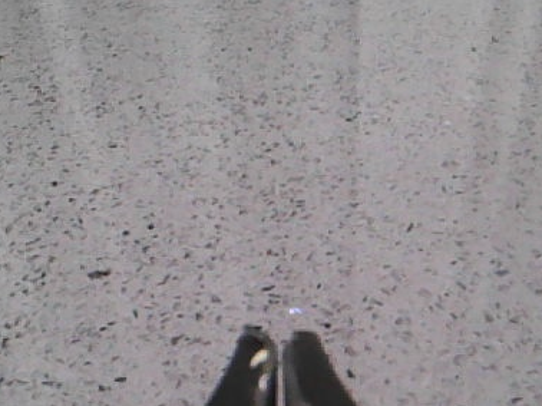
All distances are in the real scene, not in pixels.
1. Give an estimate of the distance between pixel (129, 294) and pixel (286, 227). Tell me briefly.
Straight-line distance, pixel (129, 294) to pixel (286, 227): 5.0 centimetres.
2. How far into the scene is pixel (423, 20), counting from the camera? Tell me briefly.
In camera coordinates, pixel (423, 20) has a depth of 31.9 centimetres.
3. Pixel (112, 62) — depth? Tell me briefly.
Along the camera's viewing axis, pixel (112, 62) is 30.3 centimetres out.
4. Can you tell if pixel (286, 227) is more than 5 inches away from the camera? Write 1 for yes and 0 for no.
1
